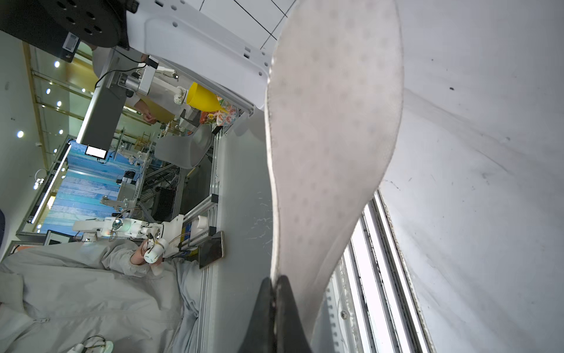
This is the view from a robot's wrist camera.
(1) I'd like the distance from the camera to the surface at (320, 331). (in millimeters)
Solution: About 312 millimeters.
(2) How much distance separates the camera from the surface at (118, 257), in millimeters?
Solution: About 765 millimeters.
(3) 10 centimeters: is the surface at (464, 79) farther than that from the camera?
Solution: Yes.
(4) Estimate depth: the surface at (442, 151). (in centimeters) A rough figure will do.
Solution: About 25 centimeters.
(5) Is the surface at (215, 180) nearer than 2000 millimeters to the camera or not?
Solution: Yes.
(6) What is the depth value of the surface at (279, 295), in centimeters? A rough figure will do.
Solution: About 8 centimeters.
